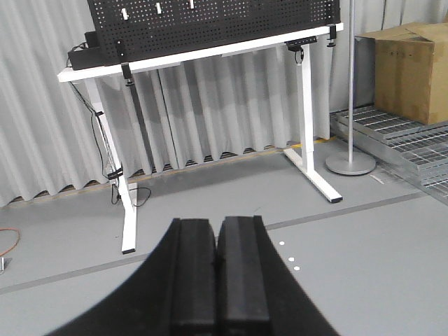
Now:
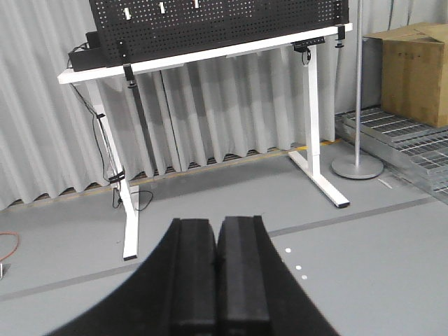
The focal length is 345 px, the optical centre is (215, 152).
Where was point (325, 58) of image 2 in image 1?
[318, 57]
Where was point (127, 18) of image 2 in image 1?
[125, 18]
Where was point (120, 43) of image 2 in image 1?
[118, 42]
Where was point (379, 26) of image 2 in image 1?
[372, 26]
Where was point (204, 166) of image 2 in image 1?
[201, 163]
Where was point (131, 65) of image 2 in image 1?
[129, 64]
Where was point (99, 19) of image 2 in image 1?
[98, 19]
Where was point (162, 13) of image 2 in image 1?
[159, 13]
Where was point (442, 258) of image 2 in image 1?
[430, 250]
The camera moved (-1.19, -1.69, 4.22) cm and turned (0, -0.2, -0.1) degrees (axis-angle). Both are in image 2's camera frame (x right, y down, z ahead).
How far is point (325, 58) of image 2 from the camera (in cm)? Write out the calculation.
Match in image 1: (318, 57)
Lens distortion: small
With the camera's turn undone = (318, 57) rotated by (0, 0.2, 0.1) degrees = (319, 57)
Parallax in x = 319 - 325 = -6 px, too small to triangulate
Depth ≈ 213.9 cm
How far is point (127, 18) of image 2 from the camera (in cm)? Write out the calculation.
Match in image 1: (125, 18)
Lens distortion: small
With the camera's turn undone = (125, 18) rotated by (0, 0.2, 0.1) degrees = (127, 18)
Parallax in x = 127 - 127 = 0 px, too small to triangulate
Depth ≈ 125.2 cm
